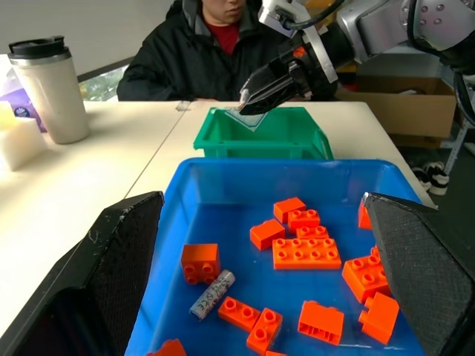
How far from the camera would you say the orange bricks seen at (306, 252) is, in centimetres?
26.9
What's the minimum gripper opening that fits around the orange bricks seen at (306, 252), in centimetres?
2.9
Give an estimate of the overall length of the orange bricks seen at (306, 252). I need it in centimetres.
5.8
